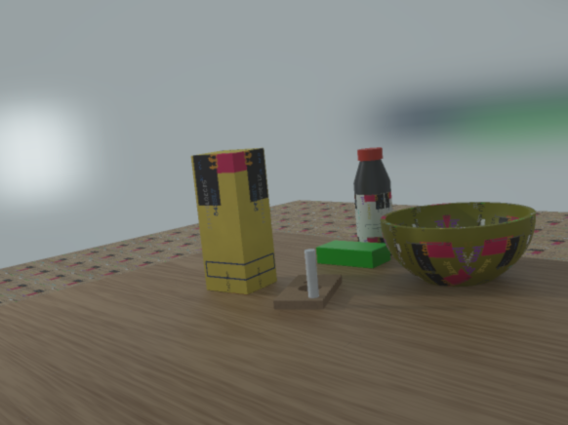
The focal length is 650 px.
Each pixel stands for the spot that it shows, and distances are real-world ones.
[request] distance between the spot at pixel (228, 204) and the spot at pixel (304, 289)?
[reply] 11.7 centimeters
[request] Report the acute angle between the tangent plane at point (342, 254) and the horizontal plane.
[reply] 89 deg
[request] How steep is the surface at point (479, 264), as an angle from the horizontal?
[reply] 57 deg
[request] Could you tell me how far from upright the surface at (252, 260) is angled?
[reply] 0 deg
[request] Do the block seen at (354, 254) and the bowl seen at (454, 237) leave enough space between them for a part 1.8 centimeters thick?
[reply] yes
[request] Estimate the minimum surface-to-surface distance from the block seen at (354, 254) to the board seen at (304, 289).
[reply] 6.0 centimeters
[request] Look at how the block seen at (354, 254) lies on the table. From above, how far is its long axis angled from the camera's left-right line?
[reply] 39 deg
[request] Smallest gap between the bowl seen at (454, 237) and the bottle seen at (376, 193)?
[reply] 5.4 centimeters
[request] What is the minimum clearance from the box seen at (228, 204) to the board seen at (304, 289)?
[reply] 2.6 centimeters
